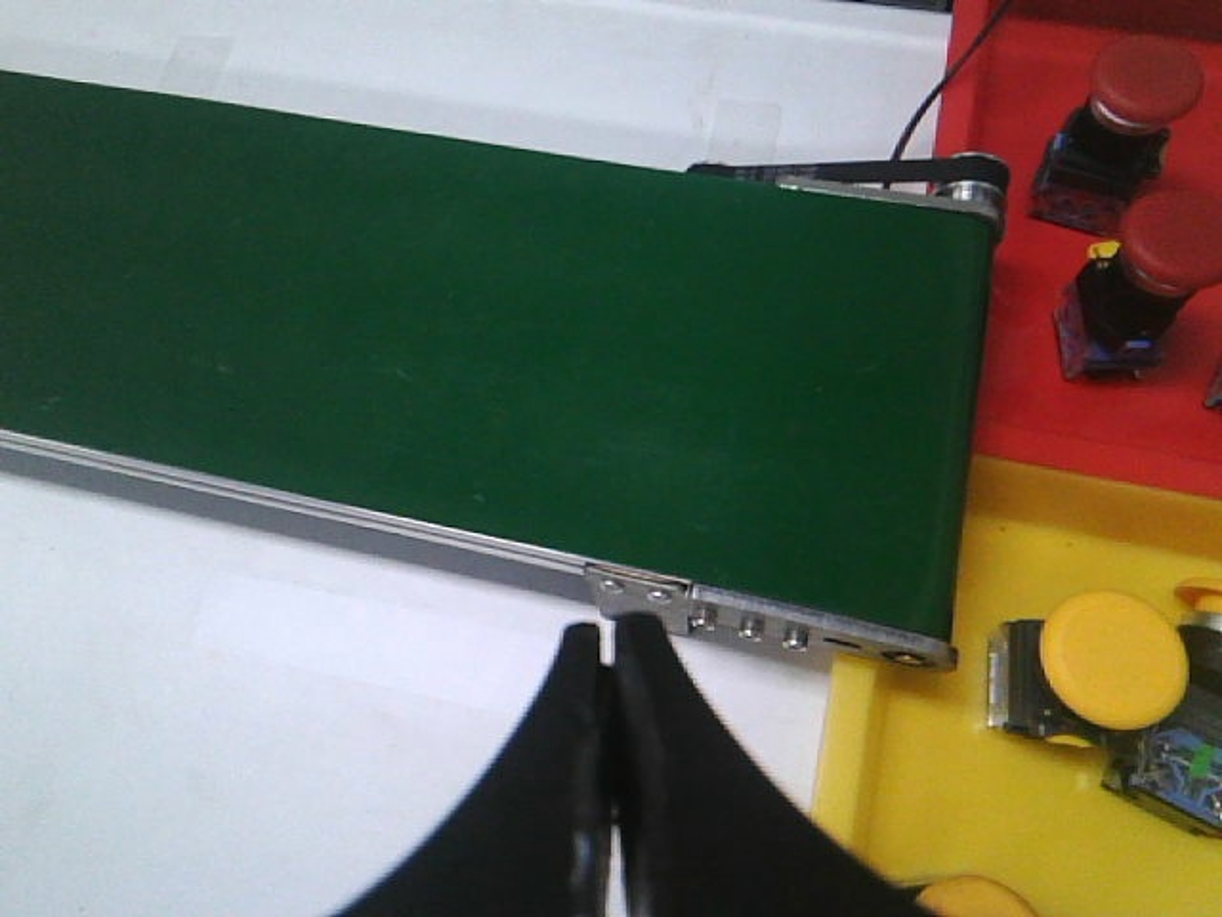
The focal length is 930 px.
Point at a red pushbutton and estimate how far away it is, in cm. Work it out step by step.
Position in the image: (1169, 228)
Edges: (1170, 191), (1170, 295)
Span in the image = 295 - 191 = 104 px
Actual span ~ 3.4 cm
Distance = focal length * actual span / span in the image = 930 * 3.4 / 104 = 30.4 cm
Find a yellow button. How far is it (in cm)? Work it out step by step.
Position in the image: (1114, 658)
Edges: (1067, 705), (1159, 613)
Span in the image = sqrt((1159 - 1067)**2 + (705 - 613)**2) = 130 px
Actual span ~ 3.7 cm
Distance = focal length * actual span / span in the image = 930 * 3.7 / 130 = 26.5 cm
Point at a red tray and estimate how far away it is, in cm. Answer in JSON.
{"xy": [1148, 430], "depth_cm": 36.1}
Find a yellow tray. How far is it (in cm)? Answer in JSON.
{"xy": [936, 793], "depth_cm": 31.8}
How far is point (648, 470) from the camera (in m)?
0.30
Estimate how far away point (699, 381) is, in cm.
31.1
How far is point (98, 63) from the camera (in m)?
0.49
